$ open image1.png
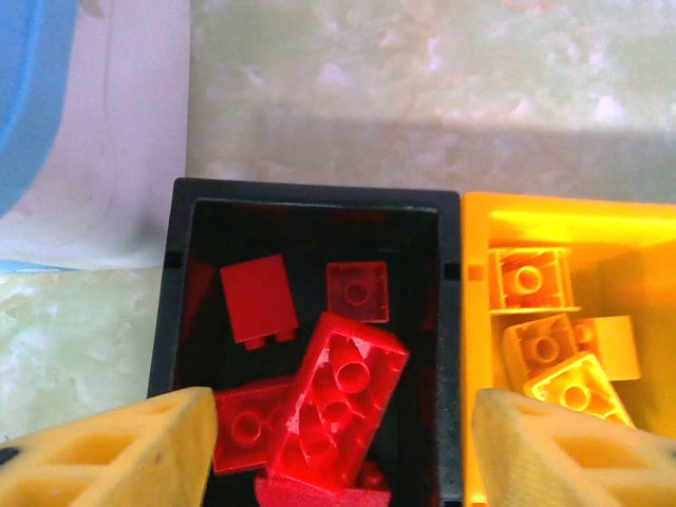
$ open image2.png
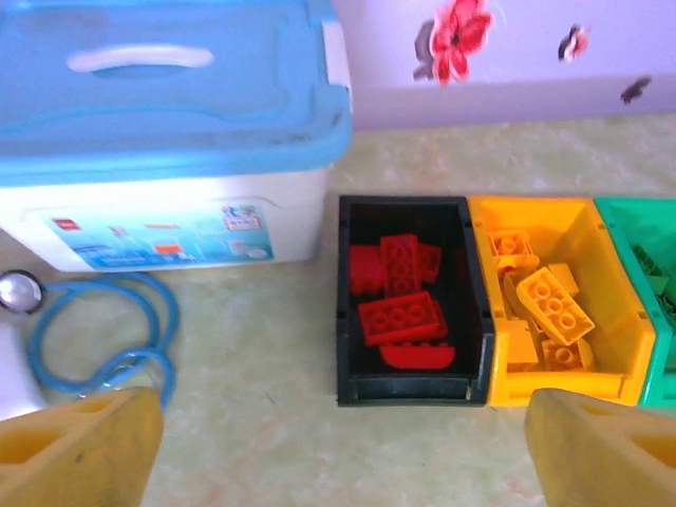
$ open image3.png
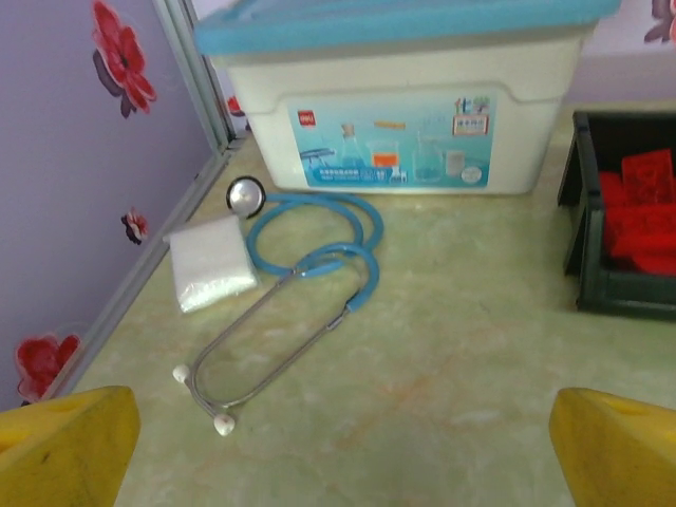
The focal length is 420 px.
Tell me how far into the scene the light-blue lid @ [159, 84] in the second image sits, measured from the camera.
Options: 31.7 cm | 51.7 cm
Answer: 31.7 cm
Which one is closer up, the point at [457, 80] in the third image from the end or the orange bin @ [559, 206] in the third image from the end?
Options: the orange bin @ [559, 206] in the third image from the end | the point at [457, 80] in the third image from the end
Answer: the orange bin @ [559, 206] in the third image from the end
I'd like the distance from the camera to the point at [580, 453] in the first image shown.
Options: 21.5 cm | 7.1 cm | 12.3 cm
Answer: 7.1 cm
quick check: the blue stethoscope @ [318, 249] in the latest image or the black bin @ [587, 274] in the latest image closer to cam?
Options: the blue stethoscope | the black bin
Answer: the black bin
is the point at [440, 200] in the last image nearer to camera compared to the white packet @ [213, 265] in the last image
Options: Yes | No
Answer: No
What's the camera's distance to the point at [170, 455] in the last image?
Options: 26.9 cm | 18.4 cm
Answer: 26.9 cm
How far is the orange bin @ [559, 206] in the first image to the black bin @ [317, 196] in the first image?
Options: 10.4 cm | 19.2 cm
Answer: 10.4 cm
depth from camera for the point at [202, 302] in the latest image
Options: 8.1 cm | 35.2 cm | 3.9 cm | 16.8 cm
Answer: 35.2 cm
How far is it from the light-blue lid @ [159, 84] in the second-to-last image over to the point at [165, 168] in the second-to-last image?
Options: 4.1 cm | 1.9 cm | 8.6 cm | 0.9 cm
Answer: 8.6 cm
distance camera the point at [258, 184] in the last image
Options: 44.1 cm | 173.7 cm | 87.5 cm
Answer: 44.1 cm
